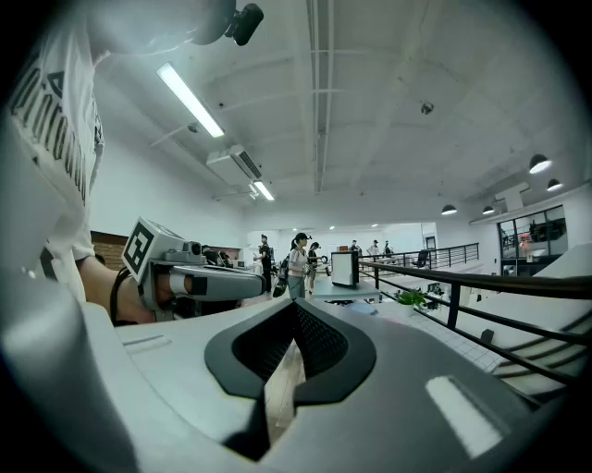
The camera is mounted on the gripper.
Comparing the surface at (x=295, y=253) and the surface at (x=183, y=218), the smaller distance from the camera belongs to the surface at (x=295, y=253).
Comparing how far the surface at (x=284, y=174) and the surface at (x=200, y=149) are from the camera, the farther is the surface at (x=284, y=174).
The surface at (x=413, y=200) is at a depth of four hundred nineteen centimetres.
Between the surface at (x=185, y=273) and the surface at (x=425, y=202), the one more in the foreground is the surface at (x=185, y=273).
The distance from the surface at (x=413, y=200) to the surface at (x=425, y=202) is fifty-one centimetres.
